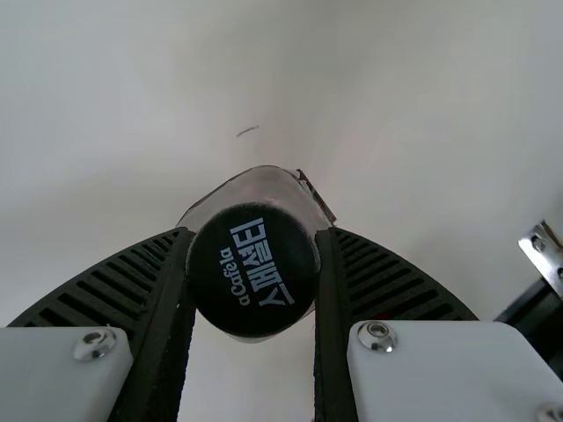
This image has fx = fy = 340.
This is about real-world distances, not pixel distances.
From pixel (x=59, y=89) to pixel (x=422, y=267) it is 37.5 cm.
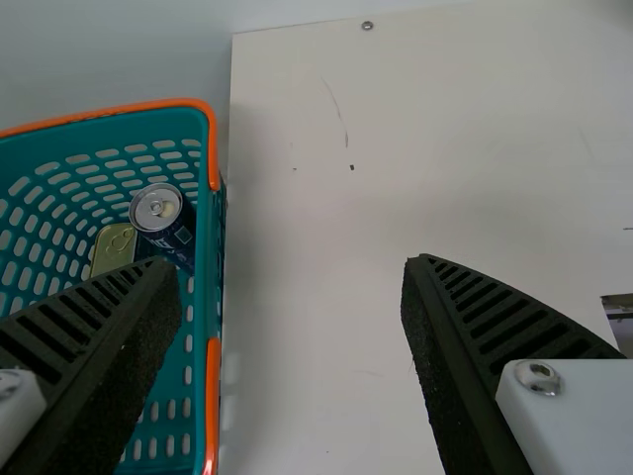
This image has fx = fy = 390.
From pixel (x=567, y=271) to pixel (x=91, y=169) it is 50.8 cm.
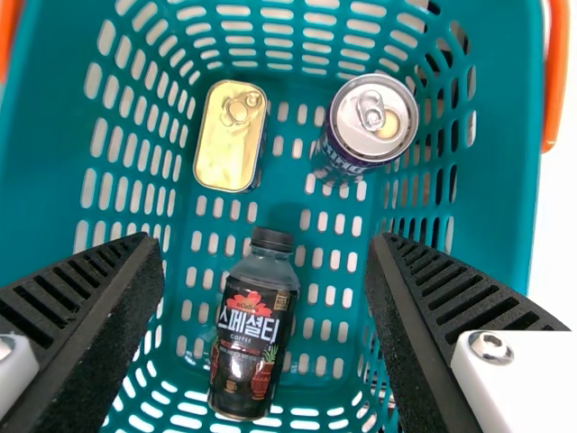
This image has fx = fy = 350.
From pixel (x=292, y=102) to pixel (x=467, y=240) it is 23.8 cm.
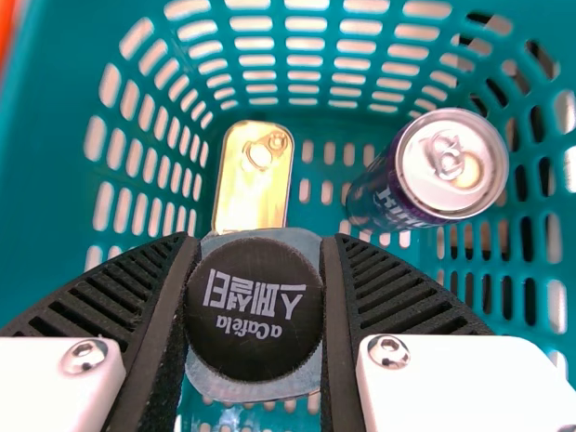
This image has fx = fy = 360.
From pixel (x=537, y=112) to pixel (x=502, y=127) it is 2.6 cm.
